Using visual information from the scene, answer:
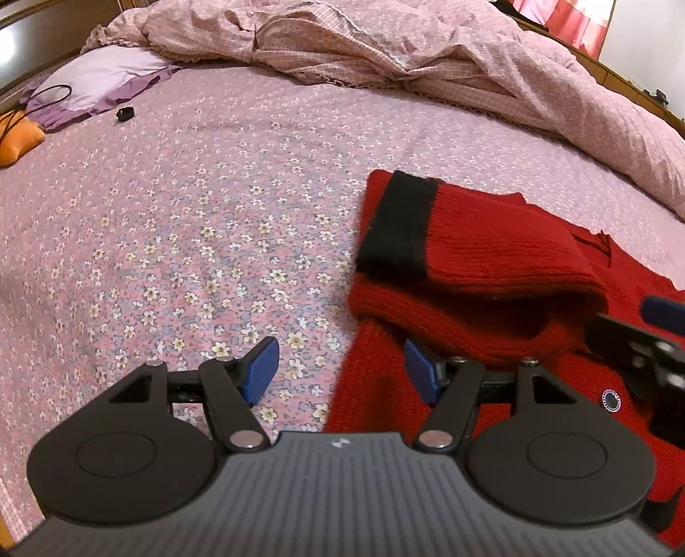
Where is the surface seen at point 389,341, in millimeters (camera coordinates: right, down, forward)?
(28, 42, 186)

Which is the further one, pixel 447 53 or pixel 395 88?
pixel 395 88

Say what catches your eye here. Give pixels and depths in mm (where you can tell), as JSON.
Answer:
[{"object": "pillow", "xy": [99, 77], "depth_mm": 426}, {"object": "orange cushion", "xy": [17, 142]}, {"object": "bed", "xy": [193, 214], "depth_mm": 254}, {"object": "quilt", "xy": [385, 47], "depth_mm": 495}, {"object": "black cuff", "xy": [396, 223], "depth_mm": 205}]

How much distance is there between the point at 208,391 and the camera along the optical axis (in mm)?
77

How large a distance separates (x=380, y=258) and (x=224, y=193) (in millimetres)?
172

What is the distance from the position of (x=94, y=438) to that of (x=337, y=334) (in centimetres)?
16.1

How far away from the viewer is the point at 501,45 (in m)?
0.441

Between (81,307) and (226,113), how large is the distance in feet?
1.113

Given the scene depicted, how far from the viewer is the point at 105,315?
177 millimetres

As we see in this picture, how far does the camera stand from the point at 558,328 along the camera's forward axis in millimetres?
168

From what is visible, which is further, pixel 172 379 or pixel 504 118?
pixel 504 118

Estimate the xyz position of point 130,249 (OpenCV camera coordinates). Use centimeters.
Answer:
(-17.1, -1.6, 21.7)

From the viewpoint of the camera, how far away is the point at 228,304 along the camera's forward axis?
0.655ft

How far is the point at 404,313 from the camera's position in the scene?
18.4 cm

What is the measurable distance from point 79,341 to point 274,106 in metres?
0.403

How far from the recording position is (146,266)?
20.9 cm

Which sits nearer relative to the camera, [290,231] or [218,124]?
[290,231]

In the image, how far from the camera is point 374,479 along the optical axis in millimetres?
49
